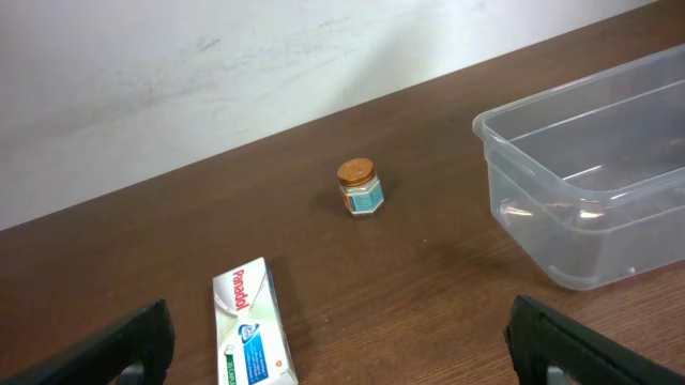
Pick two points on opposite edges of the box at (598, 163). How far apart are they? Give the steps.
Physical span ~ 15.9 cm
Edges: (573, 82), (634, 274)
Span in the image = sqrt((634 - 573)**2 + (274 - 82)**2) = 201 px
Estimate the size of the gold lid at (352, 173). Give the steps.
Physical span ~ 4.0 cm
Edges: (338, 177), (374, 168)
Span in the image = sqrt((374 - 338)**2 + (177 - 168)**2) = 37 px
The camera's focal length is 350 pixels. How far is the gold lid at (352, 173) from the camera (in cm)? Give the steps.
Depth = focal length * physical span / span in the image = 350 * 4.0 / 37 = 37.8 cm
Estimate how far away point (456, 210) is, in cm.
35.2
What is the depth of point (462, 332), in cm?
25.1
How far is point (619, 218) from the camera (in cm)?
20.6
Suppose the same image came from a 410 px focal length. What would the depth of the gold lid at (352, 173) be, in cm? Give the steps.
Depth = focal length * physical span / span in the image = 410 * 4.0 / 37 = 44.3 cm
